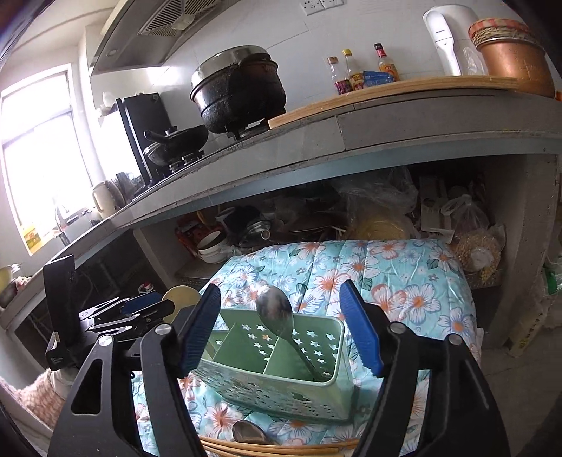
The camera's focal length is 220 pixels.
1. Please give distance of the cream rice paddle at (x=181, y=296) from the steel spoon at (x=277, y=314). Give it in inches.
about 5.1 inches
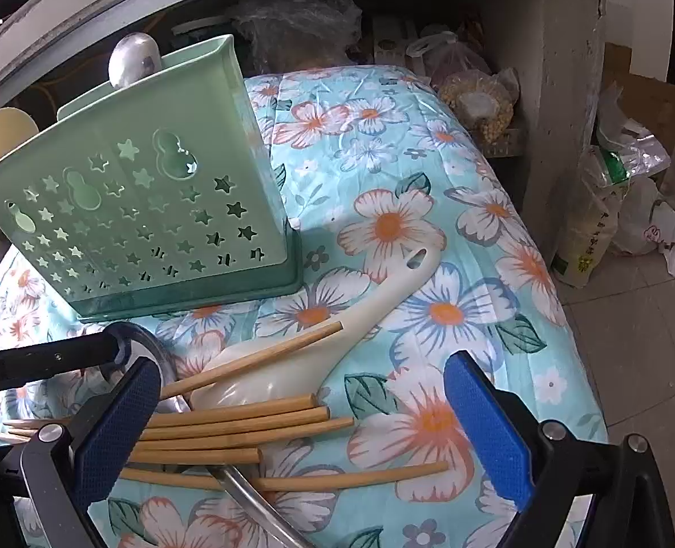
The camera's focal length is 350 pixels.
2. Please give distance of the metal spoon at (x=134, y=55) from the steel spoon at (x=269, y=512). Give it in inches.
about 9.2 inches
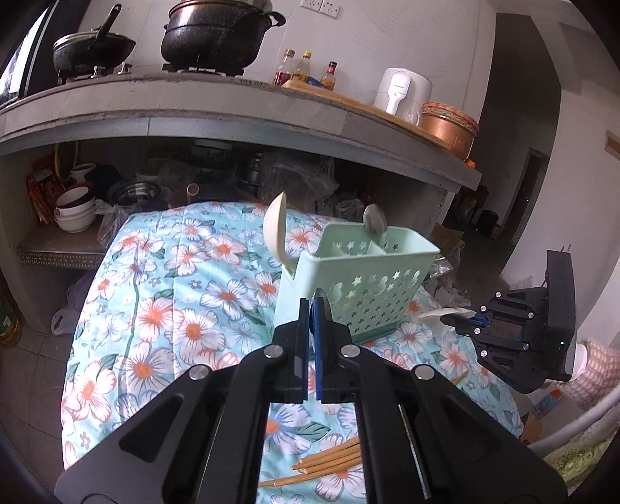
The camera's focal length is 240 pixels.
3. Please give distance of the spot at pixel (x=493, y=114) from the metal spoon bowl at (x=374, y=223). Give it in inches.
about 213.6 inches
